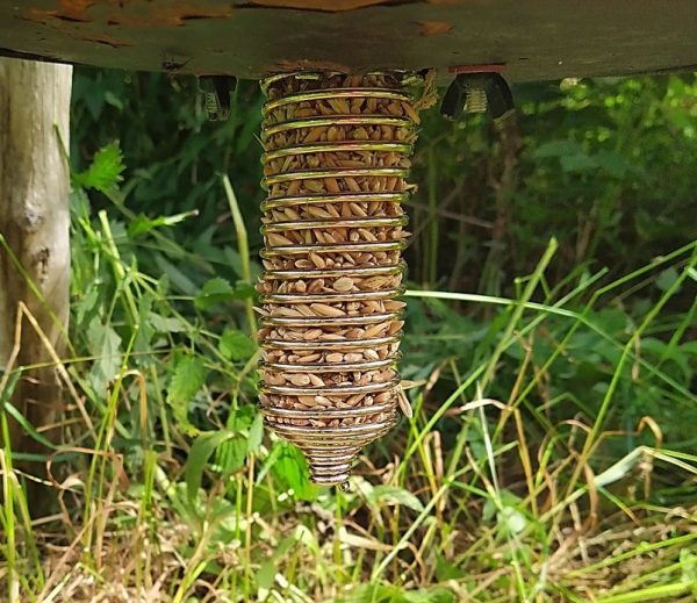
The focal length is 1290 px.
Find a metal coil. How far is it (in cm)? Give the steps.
Position in the image: (328, 258)
Opposite edges: (328, 481), (335, 73)
Apparent size = √((335 - 328)² + (481 - 73)²) = 408 px
Real size ≈ 14.7 cm
Depth = focal length · real size / apparent size = 1290 · 14.7 / 408 = 46.5 cm
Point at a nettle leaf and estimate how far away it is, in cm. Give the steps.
Position in the image: (186, 387)
Opposite edges: (179, 424), (193, 356)
Apparent size = √((193 - 179)² + (424 - 356)²) = 69 px
Real size ≈ 3.6 cm
Depth = focal length · real size / apparent size = 1290 · 3.6 / 69 = 67.3 cm
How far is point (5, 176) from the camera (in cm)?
66.9
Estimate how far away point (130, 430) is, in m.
0.767
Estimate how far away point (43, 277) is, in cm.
69.3
